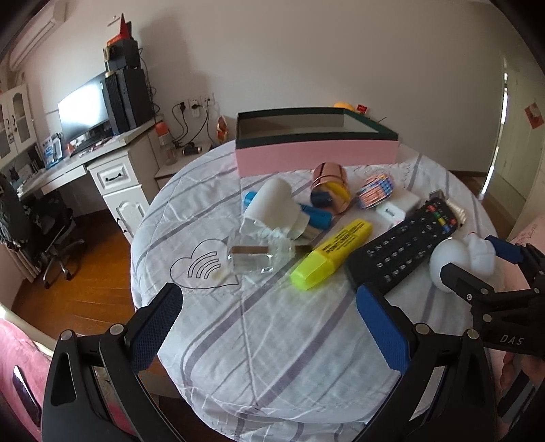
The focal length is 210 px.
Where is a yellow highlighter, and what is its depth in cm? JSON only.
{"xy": [324, 260], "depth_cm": 16.2}
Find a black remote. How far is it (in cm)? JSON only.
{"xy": [387, 260], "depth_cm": 14.8}
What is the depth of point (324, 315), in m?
0.138
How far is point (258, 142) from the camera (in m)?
0.285
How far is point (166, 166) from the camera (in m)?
1.124
